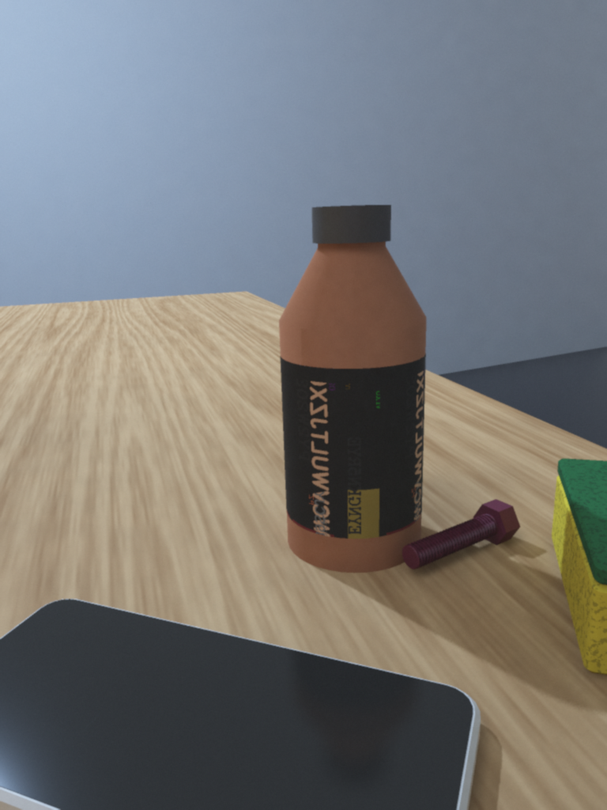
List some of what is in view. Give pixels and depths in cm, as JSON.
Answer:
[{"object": "bottle", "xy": [352, 398], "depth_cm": 22.9}]

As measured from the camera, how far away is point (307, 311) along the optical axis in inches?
9.08

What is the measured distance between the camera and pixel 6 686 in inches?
7.14

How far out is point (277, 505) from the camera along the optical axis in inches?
12.26

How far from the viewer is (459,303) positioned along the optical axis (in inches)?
172.21

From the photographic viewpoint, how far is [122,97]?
3098 millimetres

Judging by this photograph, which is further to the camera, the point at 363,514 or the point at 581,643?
the point at 363,514

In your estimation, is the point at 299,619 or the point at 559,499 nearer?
the point at 299,619

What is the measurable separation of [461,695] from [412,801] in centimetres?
3.7

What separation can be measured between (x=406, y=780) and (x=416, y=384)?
13.4 centimetres

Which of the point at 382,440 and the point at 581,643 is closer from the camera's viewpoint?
the point at 581,643

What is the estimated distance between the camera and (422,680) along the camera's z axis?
0.586 feet

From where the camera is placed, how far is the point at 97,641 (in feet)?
0.656

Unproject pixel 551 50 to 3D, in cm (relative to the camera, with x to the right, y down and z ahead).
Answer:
(166.1, -237.7, 422.3)

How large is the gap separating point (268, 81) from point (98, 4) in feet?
2.962

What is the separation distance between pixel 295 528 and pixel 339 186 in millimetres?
3744

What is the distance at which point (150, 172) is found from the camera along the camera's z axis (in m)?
3.238

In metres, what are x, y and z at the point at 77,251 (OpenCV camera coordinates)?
(-1.139, -0.769, 3.167)
